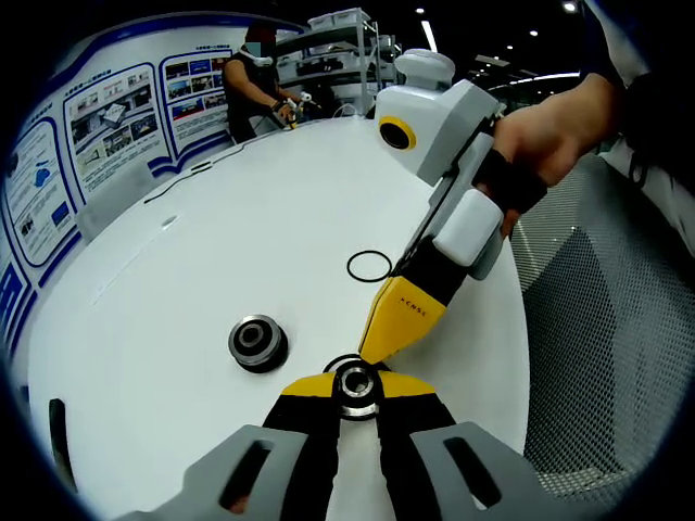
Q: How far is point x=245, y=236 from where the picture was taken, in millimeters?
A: The camera is 287 mm from point x=245, y=236.
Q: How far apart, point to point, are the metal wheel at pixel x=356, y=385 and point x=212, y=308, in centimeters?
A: Just about 16.0 cm.
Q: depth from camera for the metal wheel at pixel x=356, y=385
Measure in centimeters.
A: Roughly 12.7 cm from the viewpoint.
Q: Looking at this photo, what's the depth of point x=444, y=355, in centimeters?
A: It's about 15.0 cm away.
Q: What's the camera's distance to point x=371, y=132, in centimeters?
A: 80.2 cm, roughly.
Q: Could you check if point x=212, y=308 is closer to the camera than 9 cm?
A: No
